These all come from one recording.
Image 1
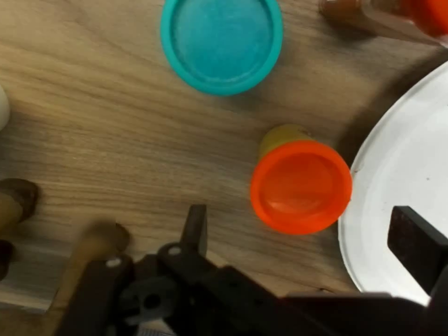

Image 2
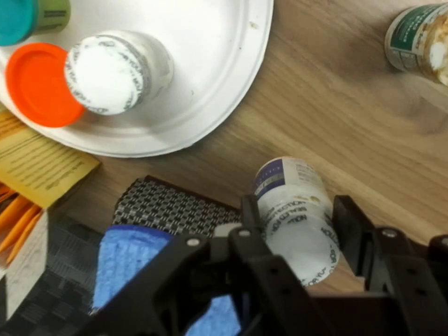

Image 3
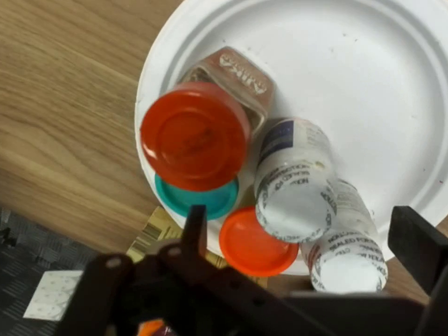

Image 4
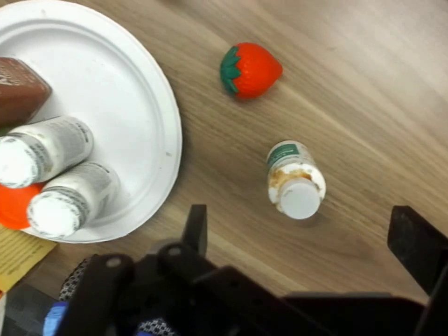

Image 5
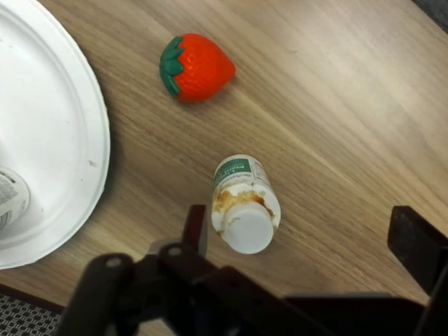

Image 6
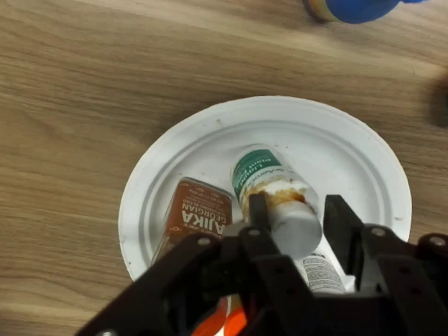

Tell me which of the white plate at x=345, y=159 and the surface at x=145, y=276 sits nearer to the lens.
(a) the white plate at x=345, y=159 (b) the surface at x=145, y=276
(b)
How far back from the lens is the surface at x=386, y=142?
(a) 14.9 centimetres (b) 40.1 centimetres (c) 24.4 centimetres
(c)
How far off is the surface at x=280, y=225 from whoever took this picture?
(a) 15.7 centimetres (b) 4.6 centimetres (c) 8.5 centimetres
(a)
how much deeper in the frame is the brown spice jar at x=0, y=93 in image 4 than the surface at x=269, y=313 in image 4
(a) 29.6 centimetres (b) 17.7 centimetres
(b)
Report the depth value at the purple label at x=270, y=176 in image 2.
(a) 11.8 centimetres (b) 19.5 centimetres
(b)
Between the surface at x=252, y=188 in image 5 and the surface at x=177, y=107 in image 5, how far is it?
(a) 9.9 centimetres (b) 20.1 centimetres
(a)
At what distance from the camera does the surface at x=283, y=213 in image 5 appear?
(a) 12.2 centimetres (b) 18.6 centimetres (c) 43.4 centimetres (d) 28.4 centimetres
(d)
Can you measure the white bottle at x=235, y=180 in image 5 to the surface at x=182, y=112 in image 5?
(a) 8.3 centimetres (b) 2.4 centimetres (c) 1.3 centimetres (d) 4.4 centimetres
(a)
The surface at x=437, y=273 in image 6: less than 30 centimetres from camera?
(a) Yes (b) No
(a)
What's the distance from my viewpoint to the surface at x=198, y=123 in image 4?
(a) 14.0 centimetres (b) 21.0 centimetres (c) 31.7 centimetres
(c)
